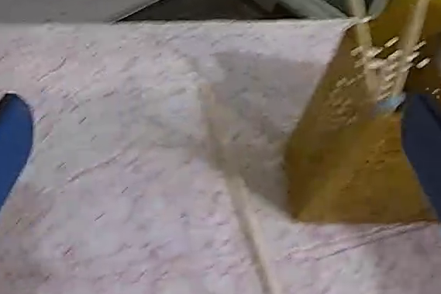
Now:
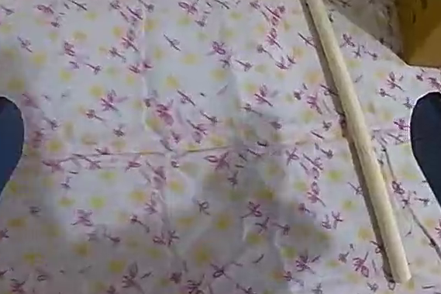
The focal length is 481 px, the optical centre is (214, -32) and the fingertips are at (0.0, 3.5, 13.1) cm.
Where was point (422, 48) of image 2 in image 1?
[302, 214]
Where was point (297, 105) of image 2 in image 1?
[226, 246]
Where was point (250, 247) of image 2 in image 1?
out of view
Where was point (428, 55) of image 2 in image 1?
[309, 216]
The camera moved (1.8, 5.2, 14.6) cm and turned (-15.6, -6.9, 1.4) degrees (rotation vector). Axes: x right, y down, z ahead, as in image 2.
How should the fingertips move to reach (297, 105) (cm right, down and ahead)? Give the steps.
In image 1: (226, 246)
Lens distortion: too large to triangulate
Depth ~ 17.0 cm
Right of the camera ~ 3.1 cm
Down from the camera ~ 5.1 cm
From the fingertips = (right, down, depth) - fingertips = (3.1, 5.1, 17.0) - (0.0, 3.5, 13.1) = (3.1, 1.6, 3.9) cm
Would the fingertips close on that exact spot? no
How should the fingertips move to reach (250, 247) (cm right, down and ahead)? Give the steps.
In image 1: out of view, so can't triangulate
Depth ~ 13.6 cm
Right of the camera ~ 1.2 cm
Down from the camera ~ 9.0 cm
From the fingertips = (right, down, depth) - fingertips = (1.2, 9.0, 13.6) - (0.0, 3.5, 13.1) = (1.2, 5.5, 0.5) cm
Would the fingertips close on that exact spot? no
